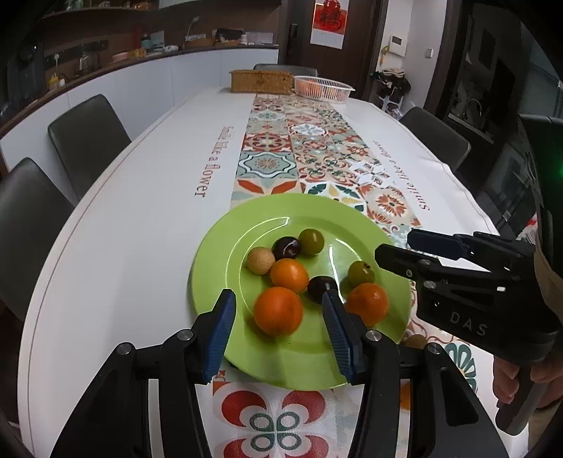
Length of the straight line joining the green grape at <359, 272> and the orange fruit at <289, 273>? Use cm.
6.9 centimetres
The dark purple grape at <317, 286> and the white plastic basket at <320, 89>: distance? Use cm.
80.6 centimetres
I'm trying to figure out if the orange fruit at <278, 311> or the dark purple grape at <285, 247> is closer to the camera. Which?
the orange fruit
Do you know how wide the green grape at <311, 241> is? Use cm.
2.5 centimetres
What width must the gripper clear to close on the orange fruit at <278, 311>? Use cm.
3.7 centimetres
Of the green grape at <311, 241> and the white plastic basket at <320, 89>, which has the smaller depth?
the green grape
